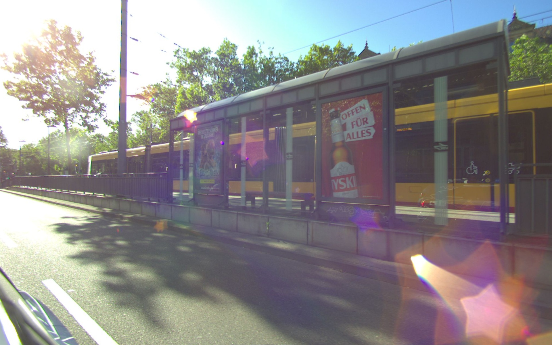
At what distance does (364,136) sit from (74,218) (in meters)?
9.48

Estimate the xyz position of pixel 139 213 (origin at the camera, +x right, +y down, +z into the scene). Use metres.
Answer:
(-4.38, 1.34, 9.45)

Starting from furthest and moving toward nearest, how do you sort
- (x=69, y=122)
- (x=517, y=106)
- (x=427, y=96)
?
(x=69, y=122)
(x=517, y=106)
(x=427, y=96)

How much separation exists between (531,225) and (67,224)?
1020 centimetres

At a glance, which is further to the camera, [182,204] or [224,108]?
[182,204]

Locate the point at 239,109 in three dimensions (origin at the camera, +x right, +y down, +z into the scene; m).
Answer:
(-0.80, -1.48, 7.04)

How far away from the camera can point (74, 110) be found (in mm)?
18351

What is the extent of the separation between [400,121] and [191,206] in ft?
18.6

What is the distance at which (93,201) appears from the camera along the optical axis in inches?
519

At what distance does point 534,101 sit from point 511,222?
3.64 m

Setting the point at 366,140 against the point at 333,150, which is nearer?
the point at 366,140

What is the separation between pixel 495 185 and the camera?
657 cm

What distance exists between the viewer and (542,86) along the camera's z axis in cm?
613

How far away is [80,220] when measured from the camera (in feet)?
28.9

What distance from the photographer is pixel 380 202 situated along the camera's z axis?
15.1ft

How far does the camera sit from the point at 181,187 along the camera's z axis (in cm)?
860

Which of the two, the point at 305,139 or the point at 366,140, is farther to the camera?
the point at 305,139

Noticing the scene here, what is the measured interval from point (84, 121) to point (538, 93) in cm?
2220

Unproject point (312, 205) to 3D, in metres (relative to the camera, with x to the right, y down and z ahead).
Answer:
(0.88, 0.71, 6.24)

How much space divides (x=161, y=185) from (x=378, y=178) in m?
7.01

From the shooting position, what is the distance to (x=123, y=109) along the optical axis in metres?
12.2

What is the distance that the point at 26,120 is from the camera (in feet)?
60.6

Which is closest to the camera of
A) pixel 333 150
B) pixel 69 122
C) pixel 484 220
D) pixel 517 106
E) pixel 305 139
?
pixel 484 220
